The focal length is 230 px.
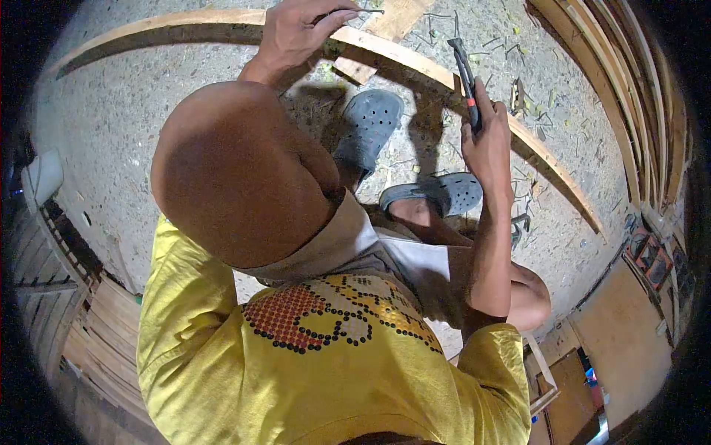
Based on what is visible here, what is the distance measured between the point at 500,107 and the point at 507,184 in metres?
0.12

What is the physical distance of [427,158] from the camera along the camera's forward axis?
56.5cm

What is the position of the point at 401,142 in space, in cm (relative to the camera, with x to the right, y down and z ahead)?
(11.5, -19.1, 53.9)

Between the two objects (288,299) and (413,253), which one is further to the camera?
(413,253)

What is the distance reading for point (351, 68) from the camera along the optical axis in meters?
0.37

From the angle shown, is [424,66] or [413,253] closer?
[424,66]

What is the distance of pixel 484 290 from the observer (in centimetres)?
30.6

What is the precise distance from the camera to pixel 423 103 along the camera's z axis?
0.49 metres

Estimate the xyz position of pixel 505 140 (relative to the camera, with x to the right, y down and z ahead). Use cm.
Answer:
(21.1, -11.0, 25.3)

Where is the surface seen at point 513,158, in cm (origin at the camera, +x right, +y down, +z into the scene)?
(49.0, -18.8, 56.2)

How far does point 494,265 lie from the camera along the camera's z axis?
0.29 m

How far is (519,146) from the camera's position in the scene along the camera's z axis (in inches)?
21.40

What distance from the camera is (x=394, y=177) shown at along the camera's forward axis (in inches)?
23.48

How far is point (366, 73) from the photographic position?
37.5 centimetres

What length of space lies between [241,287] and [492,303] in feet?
2.72

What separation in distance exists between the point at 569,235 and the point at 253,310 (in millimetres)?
1364

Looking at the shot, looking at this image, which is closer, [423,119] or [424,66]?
[424,66]

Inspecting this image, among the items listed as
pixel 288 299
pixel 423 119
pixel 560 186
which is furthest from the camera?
pixel 560 186

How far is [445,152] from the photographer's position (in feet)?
1.81

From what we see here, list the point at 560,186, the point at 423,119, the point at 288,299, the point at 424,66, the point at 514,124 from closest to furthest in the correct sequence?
the point at 288,299 → the point at 424,66 → the point at 514,124 → the point at 423,119 → the point at 560,186

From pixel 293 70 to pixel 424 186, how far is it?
0.44m

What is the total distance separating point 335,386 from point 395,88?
21.72 inches

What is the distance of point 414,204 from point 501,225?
275 mm
